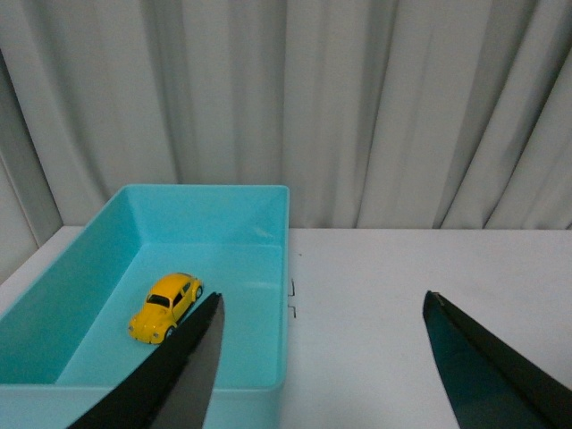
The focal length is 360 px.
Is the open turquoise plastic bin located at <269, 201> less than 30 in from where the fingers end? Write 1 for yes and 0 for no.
1
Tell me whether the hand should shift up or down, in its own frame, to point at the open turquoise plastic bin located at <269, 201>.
down
